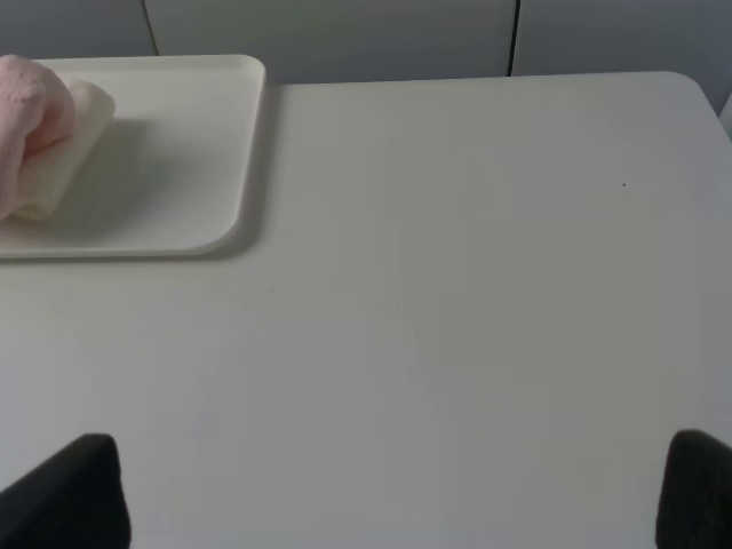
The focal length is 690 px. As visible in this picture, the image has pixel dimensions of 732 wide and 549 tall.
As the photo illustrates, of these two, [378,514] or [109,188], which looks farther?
[109,188]

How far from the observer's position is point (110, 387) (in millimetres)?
416

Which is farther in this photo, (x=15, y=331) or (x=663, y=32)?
(x=663, y=32)

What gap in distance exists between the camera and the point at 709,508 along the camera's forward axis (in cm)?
10.9

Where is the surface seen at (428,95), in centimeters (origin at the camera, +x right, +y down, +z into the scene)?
(5.0, -15.4, 59.4)

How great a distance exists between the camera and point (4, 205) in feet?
1.477

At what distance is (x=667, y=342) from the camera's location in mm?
432

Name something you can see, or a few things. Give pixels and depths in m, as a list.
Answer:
- cream towel [69, 150]: 0.502 m

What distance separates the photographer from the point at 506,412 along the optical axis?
1.317 feet

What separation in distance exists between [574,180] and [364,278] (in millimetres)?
184

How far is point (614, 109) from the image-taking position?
0.579m

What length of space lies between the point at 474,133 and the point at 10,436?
1.279 feet

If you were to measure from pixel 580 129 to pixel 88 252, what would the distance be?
0.385 m

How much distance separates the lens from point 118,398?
412 millimetres

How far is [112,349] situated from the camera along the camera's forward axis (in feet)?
1.421

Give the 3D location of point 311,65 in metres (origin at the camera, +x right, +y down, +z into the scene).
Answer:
(-0.056, -0.205, 0.677)

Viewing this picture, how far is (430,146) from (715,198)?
0.212m
